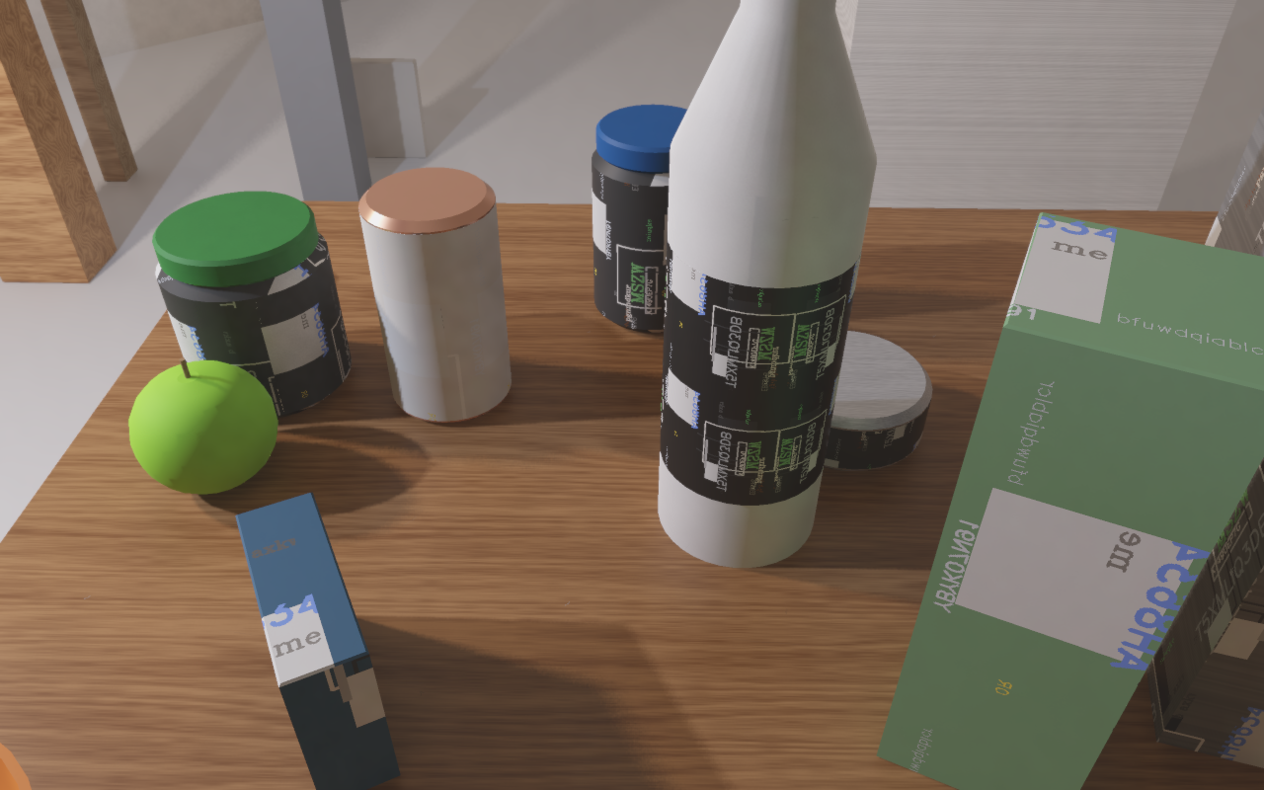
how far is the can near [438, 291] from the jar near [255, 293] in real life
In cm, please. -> ~9.2 cm
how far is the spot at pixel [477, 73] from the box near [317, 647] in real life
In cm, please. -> ~308.8 cm
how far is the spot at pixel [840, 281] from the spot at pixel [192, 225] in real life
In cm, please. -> ~33.1 cm
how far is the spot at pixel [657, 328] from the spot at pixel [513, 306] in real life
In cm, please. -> ~9.7 cm
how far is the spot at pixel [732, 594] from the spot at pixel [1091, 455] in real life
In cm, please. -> ~20.4 cm
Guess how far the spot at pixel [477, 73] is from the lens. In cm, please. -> 315.7 cm, roughly.
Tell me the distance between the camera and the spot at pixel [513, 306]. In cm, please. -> 61.3 cm, roughly.
